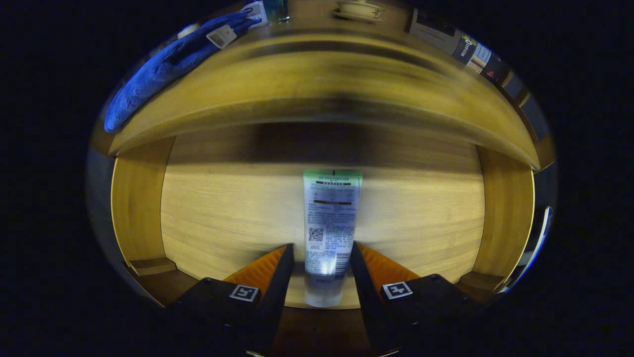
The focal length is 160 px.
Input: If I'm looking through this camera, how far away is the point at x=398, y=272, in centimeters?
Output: 8.4 centimeters.
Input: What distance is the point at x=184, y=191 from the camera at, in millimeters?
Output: 142 millimeters.
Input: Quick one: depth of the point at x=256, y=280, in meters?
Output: 0.079 meters.
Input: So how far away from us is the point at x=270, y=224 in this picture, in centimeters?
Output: 14.3 centimeters.
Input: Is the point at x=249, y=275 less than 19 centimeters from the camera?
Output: Yes.
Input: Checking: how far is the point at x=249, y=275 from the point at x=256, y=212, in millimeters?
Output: 72 millimeters.
